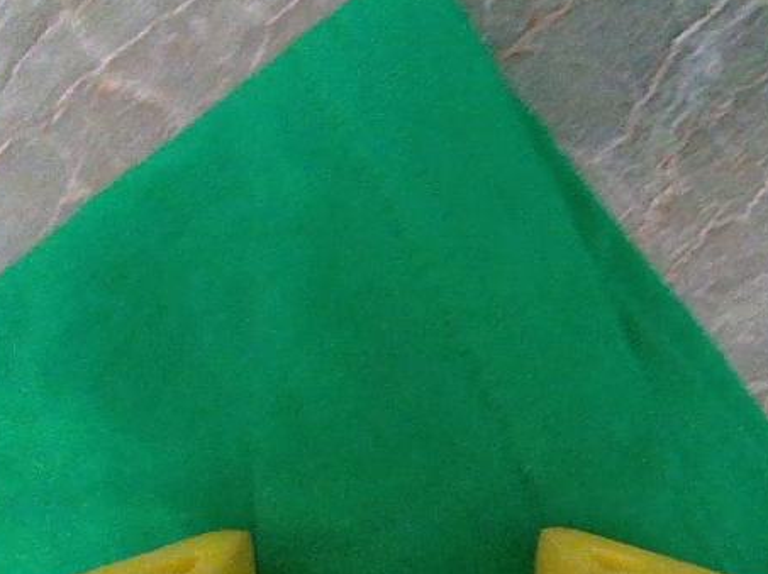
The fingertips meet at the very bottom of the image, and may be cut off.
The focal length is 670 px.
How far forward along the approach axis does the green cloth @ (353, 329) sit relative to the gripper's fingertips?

1.5 centimetres

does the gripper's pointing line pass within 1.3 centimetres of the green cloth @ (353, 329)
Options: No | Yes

No

